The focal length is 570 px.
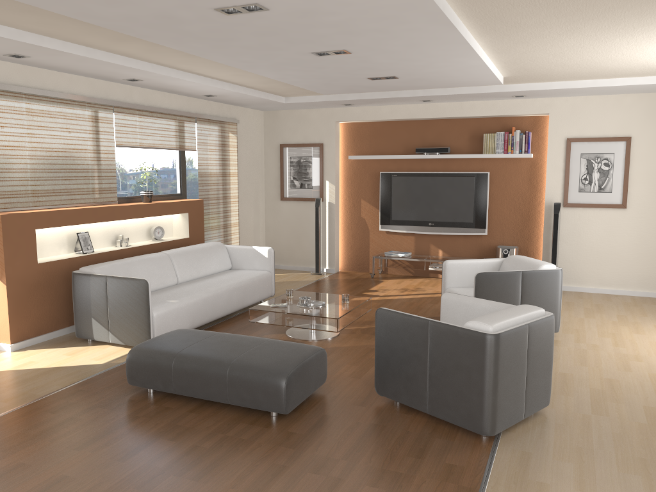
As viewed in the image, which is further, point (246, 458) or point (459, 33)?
point (459, 33)

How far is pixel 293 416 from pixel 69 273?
3.08 meters

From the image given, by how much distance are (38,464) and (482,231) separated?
6.38 metres

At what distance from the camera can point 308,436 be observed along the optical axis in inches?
133

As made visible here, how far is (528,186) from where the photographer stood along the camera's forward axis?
7.80 m

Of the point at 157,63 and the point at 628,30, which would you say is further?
the point at 157,63

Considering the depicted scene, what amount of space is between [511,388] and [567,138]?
16.2ft

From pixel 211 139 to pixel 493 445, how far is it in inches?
225

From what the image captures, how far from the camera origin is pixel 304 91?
291 inches

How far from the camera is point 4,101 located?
4.90 metres

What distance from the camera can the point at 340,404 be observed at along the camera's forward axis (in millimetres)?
3852

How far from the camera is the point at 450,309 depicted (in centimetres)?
424

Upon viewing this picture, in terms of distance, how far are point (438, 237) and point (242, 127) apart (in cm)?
333

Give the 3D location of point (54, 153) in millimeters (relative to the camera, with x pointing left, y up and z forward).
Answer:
(2601, 879, 5396)

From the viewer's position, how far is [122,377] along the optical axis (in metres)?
4.37

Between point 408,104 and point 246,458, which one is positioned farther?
point 408,104

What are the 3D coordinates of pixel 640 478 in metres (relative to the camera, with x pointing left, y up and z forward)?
(-1.61, -1.20, 2.92)

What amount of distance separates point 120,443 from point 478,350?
7.02 ft

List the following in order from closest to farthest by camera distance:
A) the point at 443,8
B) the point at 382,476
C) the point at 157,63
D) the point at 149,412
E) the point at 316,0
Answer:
the point at 382,476, the point at 316,0, the point at 443,8, the point at 149,412, the point at 157,63

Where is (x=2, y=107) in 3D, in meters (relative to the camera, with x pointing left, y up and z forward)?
(2.80, 1.19, 4.89)

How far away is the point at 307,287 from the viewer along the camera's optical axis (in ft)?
25.3

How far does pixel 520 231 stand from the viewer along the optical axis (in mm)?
7908

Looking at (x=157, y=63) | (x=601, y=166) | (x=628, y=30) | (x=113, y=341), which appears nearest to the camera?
(x=628, y=30)
